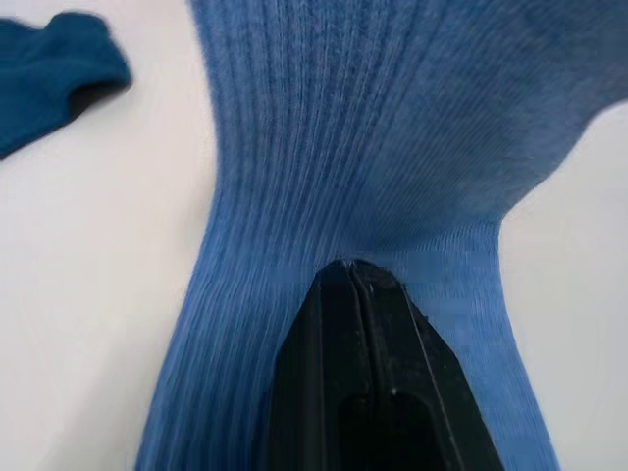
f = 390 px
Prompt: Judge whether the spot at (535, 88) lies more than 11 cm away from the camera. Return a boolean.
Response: False

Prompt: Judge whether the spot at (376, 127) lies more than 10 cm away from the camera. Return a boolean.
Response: False

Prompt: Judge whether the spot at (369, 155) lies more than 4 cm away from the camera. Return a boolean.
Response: True

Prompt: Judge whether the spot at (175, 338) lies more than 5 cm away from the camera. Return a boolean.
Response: True

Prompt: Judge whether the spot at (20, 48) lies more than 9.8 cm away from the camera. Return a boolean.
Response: True

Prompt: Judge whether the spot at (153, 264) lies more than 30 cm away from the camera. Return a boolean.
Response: False

